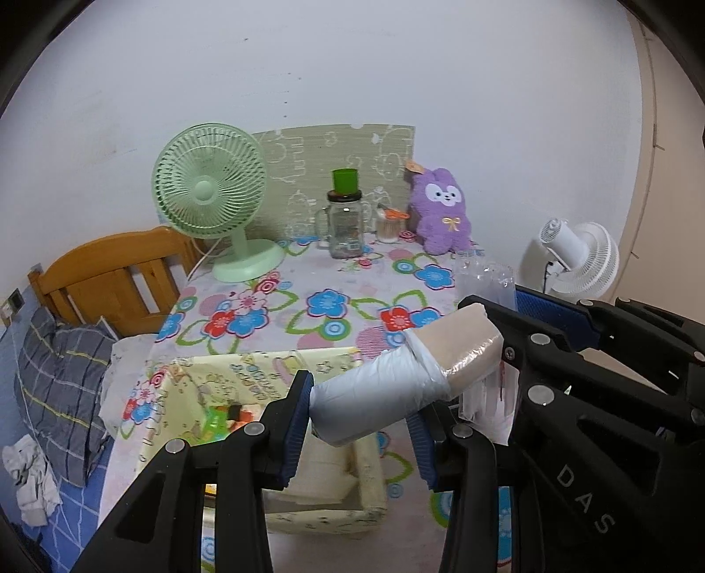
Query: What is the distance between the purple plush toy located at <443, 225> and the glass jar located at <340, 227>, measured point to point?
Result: Around 23.0 cm
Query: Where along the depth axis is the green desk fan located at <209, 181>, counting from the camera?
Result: Around 35.4 cm
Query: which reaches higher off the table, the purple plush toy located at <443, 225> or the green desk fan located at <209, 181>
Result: The green desk fan
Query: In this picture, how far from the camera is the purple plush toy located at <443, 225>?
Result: Around 56.4 cm
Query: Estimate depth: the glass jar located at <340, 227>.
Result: Around 53.8 cm
